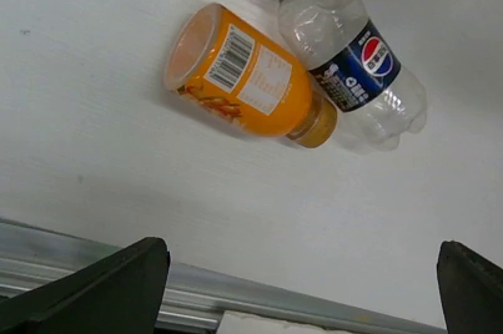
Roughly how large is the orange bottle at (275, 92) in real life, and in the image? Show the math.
Actual size ≈ 12.1 cm
Opposite edges: (179, 38), (334, 125)
Size in the image = √((334 - 179)² + (125 - 38)²) = 178 px
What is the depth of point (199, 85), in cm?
29.0
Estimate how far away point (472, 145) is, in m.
0.440
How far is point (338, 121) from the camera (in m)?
0.397
